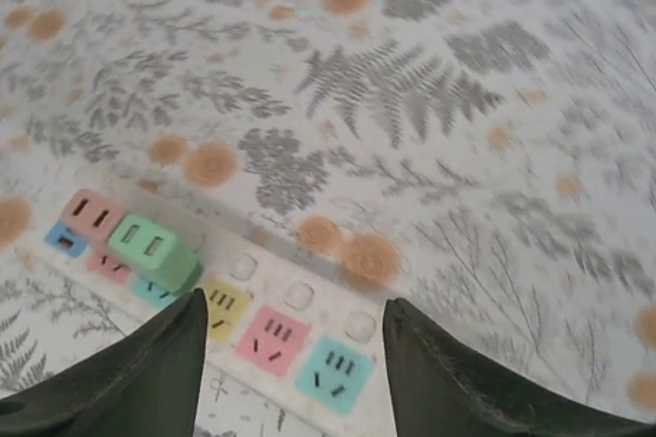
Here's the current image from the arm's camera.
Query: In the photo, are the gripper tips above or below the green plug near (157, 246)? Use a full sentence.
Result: The gripper tips appear below the green plug near (157, 246) in the photo.
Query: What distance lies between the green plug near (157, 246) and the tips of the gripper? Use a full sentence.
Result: Right now, the green plug near (157, 246) is 0.189 m from the gripper tips.
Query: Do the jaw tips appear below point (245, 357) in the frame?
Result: No.
